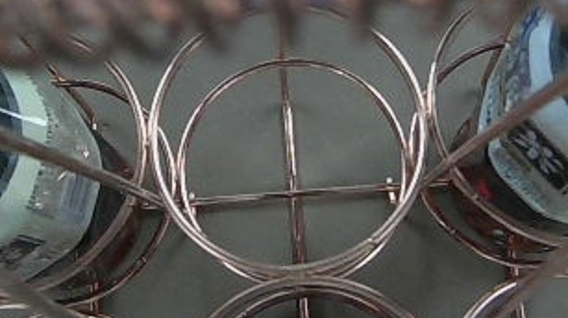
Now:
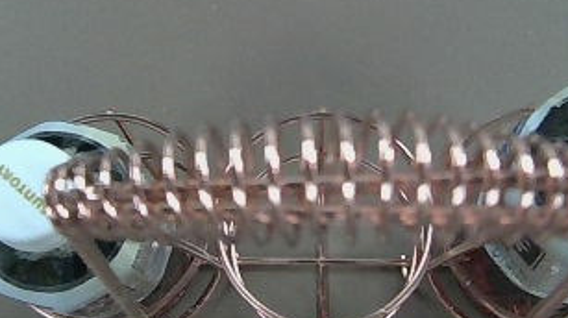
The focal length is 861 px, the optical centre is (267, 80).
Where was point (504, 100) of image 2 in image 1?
out of view
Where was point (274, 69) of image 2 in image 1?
out of view
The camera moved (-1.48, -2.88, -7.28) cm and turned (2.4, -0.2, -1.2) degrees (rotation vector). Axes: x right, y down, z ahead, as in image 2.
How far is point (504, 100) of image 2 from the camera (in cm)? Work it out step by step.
Match in image 1: out of view, so can't triangulate
Depth ≈ 46.6 cm
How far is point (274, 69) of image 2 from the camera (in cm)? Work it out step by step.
Match in image 1: out of view, so can't triangulate
Depth ≈ 47.8 cm
